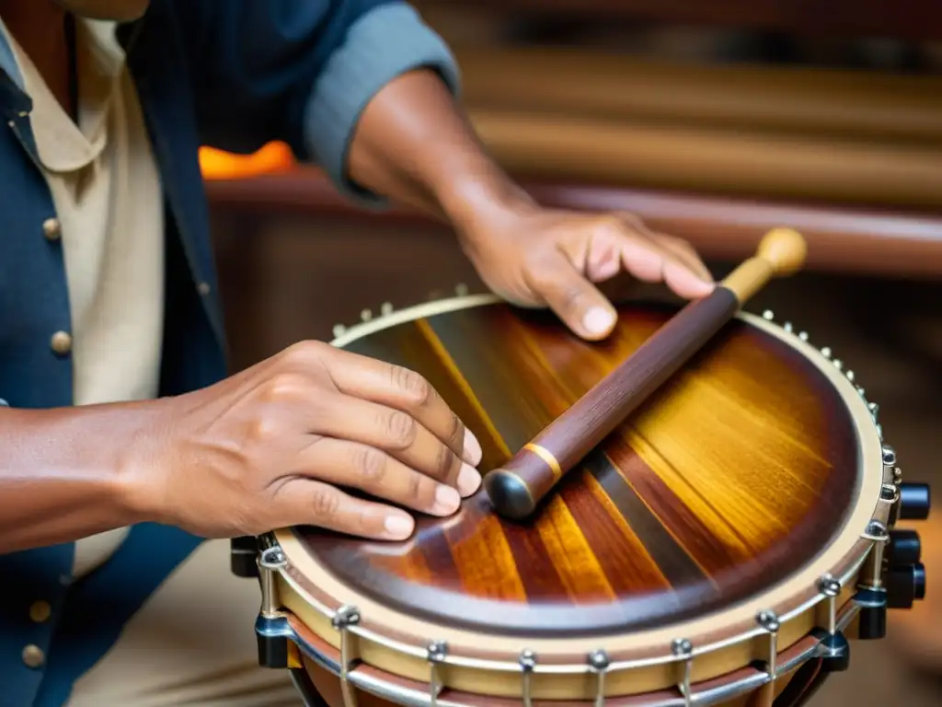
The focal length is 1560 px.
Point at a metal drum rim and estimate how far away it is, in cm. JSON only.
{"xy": [632, 643], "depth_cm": 72.7}
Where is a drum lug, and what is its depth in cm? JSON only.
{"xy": [830, 631], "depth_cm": 77.7}
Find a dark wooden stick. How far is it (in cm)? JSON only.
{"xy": [634, 381], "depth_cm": 87.3}
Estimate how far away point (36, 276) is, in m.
0.93
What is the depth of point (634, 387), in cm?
87.0
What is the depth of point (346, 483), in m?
0.79
